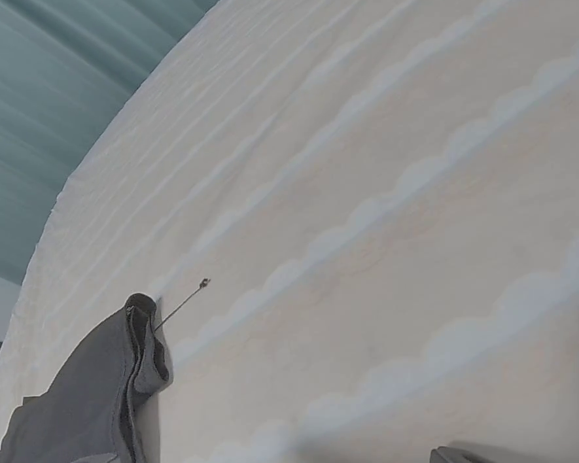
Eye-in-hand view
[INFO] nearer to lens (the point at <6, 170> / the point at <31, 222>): The point at <6, 170>
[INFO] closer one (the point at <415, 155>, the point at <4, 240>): The point at <415, 155>
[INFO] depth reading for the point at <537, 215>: 0.11m
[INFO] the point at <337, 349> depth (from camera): 0.13m
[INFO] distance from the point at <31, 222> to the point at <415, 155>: 2.32m
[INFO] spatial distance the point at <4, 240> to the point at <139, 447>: 2.40m
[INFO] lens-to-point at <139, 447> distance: 0.16m
